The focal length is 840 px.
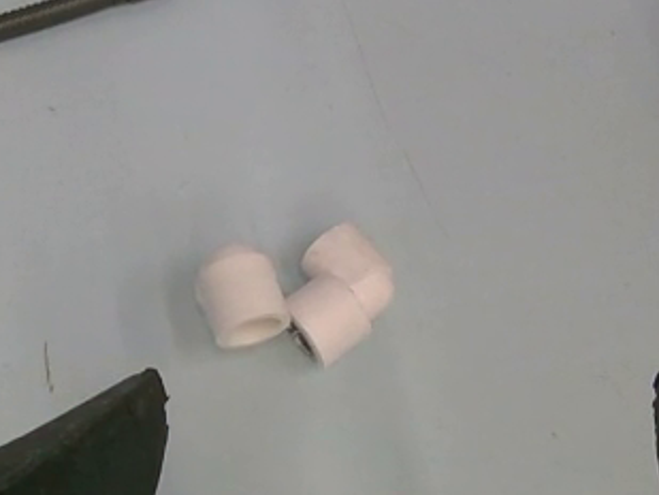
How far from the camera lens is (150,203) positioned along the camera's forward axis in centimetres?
43.5

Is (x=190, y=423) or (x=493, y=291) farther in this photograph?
(x=493, y=291)

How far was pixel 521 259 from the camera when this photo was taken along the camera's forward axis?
42.6cm

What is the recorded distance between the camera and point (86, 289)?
41.3cm

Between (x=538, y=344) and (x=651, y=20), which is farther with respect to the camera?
(x=651, y=20)

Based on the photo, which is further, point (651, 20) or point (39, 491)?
point (651, 20)

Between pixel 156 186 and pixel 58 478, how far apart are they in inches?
13.40

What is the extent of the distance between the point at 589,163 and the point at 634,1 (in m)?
0.13

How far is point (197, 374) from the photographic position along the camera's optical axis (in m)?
0.39

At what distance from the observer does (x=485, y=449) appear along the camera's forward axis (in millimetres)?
380

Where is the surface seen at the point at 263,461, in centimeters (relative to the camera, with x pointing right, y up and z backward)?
(-2.9, -9.7, -37.6)

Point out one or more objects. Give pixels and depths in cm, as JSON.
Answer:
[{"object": "white fittings", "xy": [293, 301], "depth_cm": 37.8}]

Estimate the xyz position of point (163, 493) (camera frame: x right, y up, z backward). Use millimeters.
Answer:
(-72, -108, -369)

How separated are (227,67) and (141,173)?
0.265 feet

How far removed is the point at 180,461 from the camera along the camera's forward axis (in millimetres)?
375

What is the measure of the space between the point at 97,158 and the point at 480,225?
7.93 inches

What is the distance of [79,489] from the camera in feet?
0.38

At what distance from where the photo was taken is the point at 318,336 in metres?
0.37
